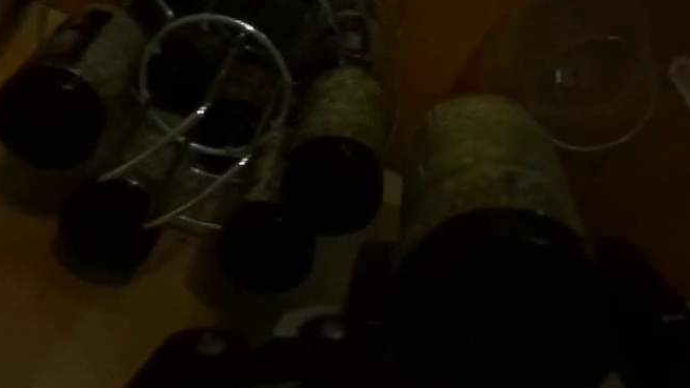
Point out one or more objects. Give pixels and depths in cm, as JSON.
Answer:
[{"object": "bottle", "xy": [492, 158], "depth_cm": 19.0}]

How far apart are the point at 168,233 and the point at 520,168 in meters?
0.287

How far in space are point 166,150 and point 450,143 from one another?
21.8cm

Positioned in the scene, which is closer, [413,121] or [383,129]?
[383,129]

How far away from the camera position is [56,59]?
0.332 meters

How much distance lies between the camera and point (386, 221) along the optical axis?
536 millimetres

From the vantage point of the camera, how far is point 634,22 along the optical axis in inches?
19.93

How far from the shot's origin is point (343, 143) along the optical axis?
12.92 inches

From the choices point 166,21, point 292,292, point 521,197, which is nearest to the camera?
point 521,197

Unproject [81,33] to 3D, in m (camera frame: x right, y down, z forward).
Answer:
(-0.120, -0.074, 0.354)

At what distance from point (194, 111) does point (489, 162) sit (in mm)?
227

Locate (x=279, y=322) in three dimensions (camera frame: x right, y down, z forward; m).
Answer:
(-0.036, 0.070, 0.423)

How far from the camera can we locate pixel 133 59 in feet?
1.200

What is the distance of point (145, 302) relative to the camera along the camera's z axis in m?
0.399

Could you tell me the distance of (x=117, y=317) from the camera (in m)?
0.387

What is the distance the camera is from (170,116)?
0.390m

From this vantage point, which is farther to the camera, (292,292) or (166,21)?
(292,292)

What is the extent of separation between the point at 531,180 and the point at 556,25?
0.352 metres
